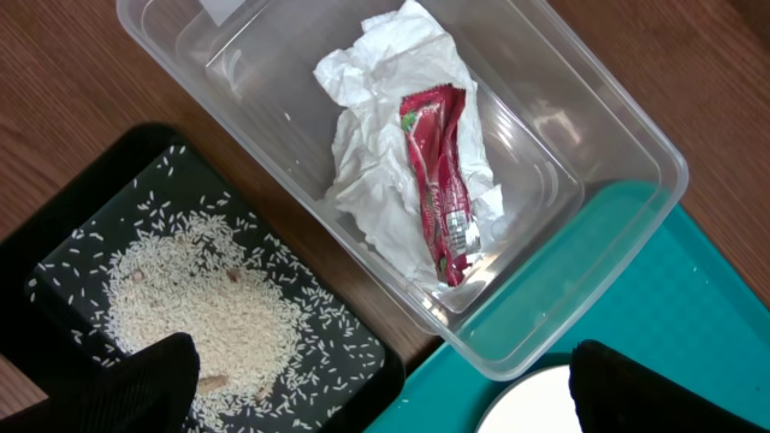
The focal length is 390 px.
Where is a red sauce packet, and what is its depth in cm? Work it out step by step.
Location: (431, 107)
Endpoints: (431, 89), (448, 284)
Apparent size = √((448 - 431)² + (284 - 89)²) = 196 px
Real size ≈ 13.5 cm
Depth = focal length × real size / apparent size = 390 × 13.5 / 196 = 26.9 cm
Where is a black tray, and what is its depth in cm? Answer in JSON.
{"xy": [89, 217], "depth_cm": 29.8}
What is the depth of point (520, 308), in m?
0.333
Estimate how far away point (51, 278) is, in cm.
29.6
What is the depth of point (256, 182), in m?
0.315
